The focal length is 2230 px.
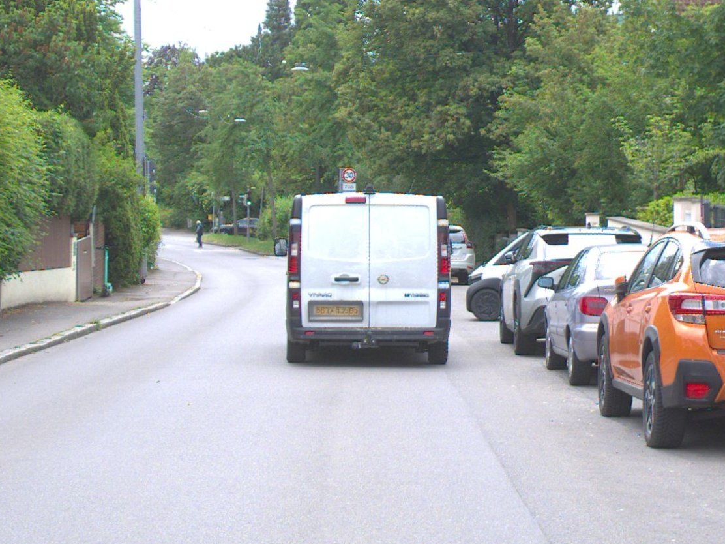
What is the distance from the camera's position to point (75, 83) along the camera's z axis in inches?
1716

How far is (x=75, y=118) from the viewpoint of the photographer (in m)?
38.6

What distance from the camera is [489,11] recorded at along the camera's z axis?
72.6 m

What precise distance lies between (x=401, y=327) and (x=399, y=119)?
55032mm

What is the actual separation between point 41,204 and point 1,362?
9.88 m

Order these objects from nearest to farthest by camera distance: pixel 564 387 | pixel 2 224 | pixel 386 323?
pixel 564 387
pixel 386 323
pixel 2 224

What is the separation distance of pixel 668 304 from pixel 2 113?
53.4ft

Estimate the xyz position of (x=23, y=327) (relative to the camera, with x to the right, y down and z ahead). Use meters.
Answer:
(-5.01, 0.81, 33.14)

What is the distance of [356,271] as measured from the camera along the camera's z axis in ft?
79.5

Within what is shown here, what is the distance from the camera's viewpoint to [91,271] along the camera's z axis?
46.6 metres

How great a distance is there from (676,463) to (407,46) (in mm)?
61948

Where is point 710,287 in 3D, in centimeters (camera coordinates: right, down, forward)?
(240, 11, 1535)

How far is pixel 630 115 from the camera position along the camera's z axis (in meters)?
57.2

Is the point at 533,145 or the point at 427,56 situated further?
the point at 427,56

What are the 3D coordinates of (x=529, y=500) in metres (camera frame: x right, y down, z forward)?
(0.96, 1.30, 12.85)

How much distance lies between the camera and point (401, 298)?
2424 cm

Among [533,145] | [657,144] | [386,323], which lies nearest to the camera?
[386,323]

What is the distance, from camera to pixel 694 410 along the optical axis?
15.3m

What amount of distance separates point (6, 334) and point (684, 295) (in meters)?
17.2

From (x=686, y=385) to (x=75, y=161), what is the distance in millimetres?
24354

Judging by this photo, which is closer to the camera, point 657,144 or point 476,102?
point 657,144

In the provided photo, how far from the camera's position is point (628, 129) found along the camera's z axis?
2257 inches

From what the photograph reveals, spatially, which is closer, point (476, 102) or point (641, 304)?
point (641, 304)
